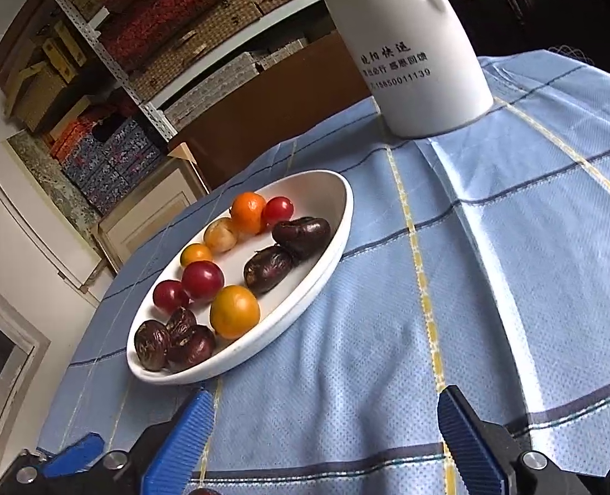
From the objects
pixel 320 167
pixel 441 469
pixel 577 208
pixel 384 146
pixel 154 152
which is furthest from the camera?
pixel 154 152

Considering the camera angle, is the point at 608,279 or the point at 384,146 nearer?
the point at 608,279

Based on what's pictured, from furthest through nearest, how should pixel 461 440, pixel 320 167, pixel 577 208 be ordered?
1. pixel 320 167
2. pixel 577 208
3. pixel 461 440

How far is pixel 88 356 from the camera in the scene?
0.46 m

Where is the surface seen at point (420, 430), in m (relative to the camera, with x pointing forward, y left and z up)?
(0.132, -0.052, -0.081)

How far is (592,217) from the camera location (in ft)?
0.51

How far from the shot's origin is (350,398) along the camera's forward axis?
16.8cm

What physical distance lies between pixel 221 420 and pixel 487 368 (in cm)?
17.1

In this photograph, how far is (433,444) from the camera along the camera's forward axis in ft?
0.40

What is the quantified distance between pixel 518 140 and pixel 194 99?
1197mm

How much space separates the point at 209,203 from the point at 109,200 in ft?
3.75

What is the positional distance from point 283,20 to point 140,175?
2.873 feet

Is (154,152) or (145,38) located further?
(154,152)

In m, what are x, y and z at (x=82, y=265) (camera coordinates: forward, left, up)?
(1.353, 1.033, -0.045)

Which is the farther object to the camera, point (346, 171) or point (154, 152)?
point (154, 152)

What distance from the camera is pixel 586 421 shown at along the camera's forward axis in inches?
3.48

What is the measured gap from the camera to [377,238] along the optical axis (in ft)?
0.86

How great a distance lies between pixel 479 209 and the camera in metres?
0.22

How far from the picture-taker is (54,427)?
0.36 m

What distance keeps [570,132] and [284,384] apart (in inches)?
12.29

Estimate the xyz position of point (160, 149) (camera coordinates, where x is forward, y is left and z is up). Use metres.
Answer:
(1.323, 0.606, 0.429)

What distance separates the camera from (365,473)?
130mm

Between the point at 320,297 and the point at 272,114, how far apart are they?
1.04 meters
